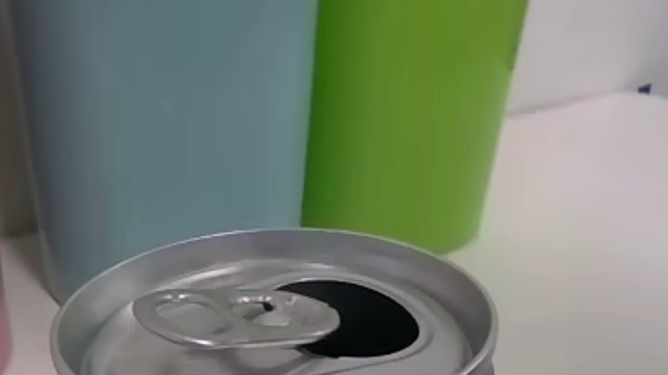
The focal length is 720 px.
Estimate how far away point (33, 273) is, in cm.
43.3
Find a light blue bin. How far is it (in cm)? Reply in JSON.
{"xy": [163, 46], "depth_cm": 30.3}
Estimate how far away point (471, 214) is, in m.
0.48
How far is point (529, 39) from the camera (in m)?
0.70
